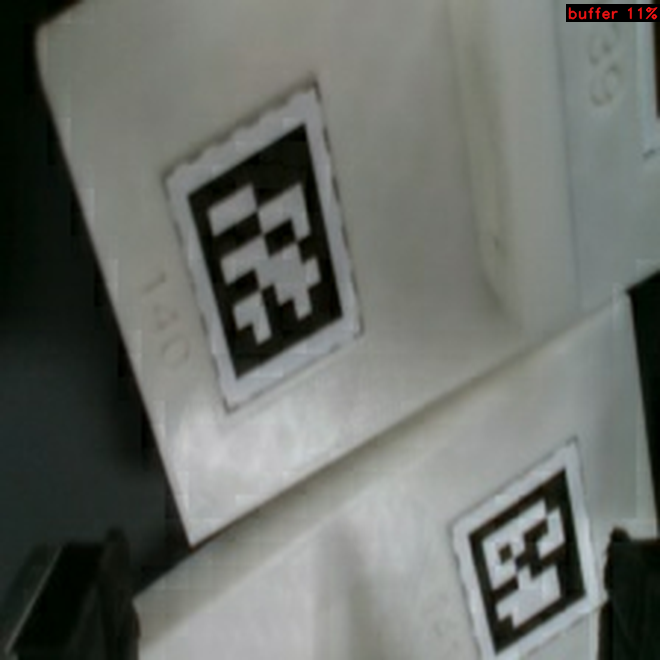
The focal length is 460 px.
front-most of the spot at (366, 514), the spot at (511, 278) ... the spot at (511, 278)
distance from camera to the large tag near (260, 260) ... 7.8 cm
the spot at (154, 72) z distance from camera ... 7.1 cm
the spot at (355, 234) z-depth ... 7.8 cm
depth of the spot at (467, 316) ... 8.1 cm
